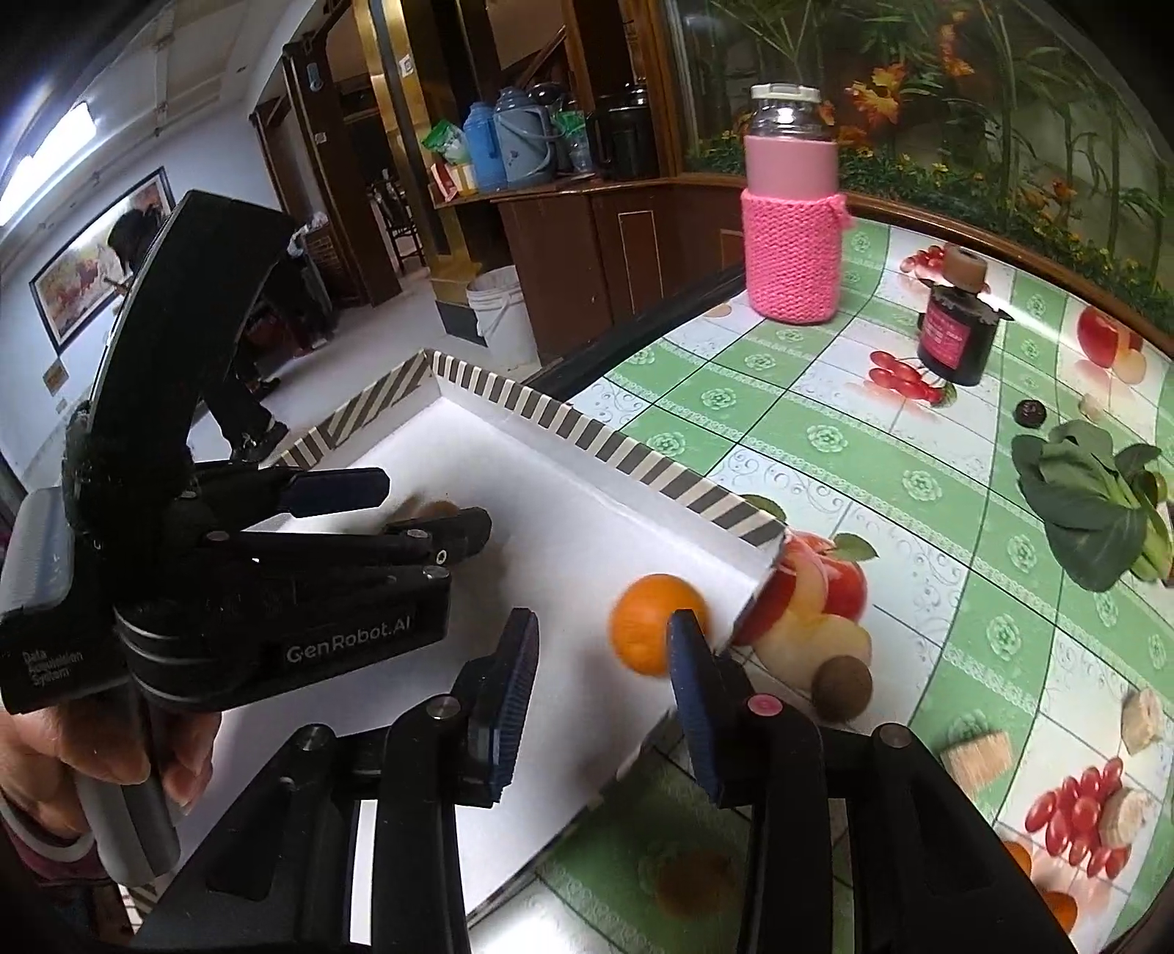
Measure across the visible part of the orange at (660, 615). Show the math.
True size ≈ 3.4 cm
Edge pixels: (620, 660), (690, 583)
Size in pixels = sqrt((690 - 620)^2 + (660 - 583)^2) = 104 px
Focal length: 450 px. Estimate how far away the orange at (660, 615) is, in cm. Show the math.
Depth = focal length * true size / size in pixels = 450 * 3.4 / 104 = 14.7 cm
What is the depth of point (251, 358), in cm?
271.0
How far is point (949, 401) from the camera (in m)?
0.223
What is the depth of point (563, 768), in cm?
13.1
